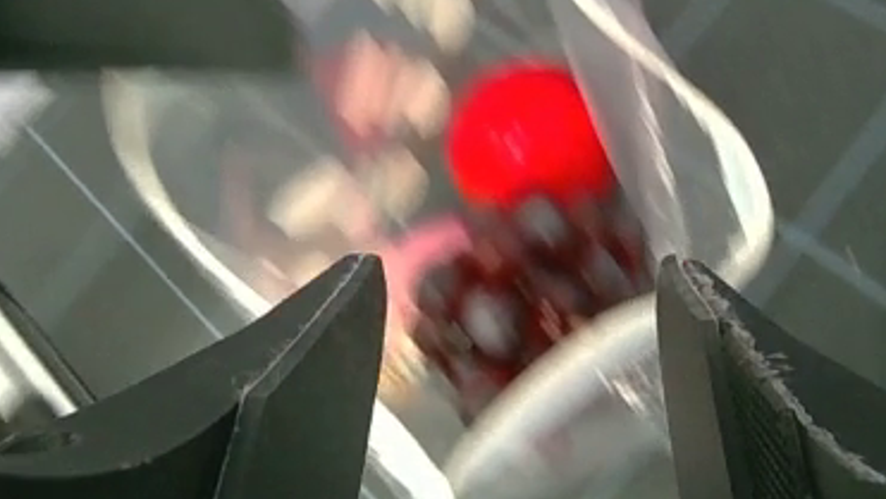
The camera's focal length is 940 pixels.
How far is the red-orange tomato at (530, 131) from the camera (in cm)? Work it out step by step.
Physical size: about 6.5 cm
Endpoints: (448, 140), (592, 125)
Size in the image = sqrt((592 - 448)^2 + (140 - 125)^2) = 145 px
Distance from the camera = focal length * physical size / size in the image = 940 * 6.5 / 145 = 42.1 cm
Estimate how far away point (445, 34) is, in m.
0.483
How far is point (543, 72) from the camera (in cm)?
40.8
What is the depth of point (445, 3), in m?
0.485
